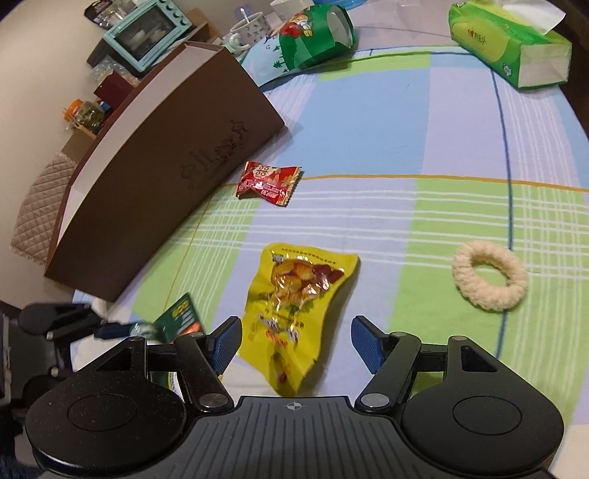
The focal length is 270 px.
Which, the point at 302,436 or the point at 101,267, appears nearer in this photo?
the point at 302,436

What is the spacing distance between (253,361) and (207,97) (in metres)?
0.235

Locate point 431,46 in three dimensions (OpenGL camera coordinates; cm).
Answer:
(17.9, 27.2, -24.6)

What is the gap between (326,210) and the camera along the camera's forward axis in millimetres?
223

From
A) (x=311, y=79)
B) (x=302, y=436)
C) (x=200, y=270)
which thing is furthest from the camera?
(x=311, y=79)

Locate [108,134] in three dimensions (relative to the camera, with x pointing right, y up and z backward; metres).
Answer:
(-0.325, 0.211, -0.368)

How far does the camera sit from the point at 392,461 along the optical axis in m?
0.036

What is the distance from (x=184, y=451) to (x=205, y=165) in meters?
0.281

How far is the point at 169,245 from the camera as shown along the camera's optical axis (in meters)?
0.309

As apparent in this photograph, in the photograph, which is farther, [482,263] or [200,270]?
[200,270]

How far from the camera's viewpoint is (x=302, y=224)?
22.8cm

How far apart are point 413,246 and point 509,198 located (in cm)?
8.7

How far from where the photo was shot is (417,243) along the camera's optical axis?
0.582 feet

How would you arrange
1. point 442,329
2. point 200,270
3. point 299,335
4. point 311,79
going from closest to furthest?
point 442,329
point 299,335
point 200,270
point 311,79

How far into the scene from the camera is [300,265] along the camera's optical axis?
0.644ft

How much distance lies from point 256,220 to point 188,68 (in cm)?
33.5

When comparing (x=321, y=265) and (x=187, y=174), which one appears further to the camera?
(x=187, y=174)

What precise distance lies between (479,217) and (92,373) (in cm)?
22.1

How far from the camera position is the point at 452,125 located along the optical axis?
196 millimetres

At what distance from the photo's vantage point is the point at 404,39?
276mm

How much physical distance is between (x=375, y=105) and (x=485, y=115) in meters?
0.113

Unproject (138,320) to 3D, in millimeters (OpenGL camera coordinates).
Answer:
(-186, -78, -287)

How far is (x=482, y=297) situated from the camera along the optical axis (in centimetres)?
13.4
